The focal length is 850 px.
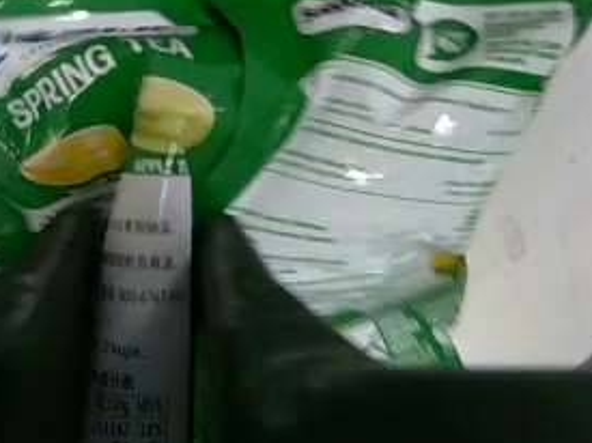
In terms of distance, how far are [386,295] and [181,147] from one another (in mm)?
53

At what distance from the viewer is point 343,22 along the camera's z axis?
14.0cm

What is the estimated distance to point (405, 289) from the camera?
16.4cm

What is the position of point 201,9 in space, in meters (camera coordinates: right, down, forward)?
(-0.015, -0.034, 0.132)

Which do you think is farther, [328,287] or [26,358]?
[328,287]

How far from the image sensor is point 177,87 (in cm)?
13.1

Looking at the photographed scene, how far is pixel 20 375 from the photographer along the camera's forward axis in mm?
89

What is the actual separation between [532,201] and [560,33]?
7.5cm

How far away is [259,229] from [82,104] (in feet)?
0.122

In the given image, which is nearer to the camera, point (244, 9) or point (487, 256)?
point (244, 9)

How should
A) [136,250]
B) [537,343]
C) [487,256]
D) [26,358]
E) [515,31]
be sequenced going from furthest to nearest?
1. [537,343]
2. [487,256]
3. [515,31]
4. [136,250]
5. [26,358]

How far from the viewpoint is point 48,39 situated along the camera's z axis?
127mm

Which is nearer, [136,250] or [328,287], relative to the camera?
[136,250]

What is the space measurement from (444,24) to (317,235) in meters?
0.042

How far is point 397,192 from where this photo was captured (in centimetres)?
15.3

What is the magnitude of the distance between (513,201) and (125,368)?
124 mm

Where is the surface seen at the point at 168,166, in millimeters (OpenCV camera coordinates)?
(-20, -9, 131)

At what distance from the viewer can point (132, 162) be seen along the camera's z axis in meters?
0.130

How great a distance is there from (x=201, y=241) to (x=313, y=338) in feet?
0.146

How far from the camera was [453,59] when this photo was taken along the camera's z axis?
149 millimetres

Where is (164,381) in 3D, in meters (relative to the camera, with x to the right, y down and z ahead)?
(-0.021, 0.025, 0.134)

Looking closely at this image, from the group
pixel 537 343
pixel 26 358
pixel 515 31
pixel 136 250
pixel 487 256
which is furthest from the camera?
pixel 537 343

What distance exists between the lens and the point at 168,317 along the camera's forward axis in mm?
133
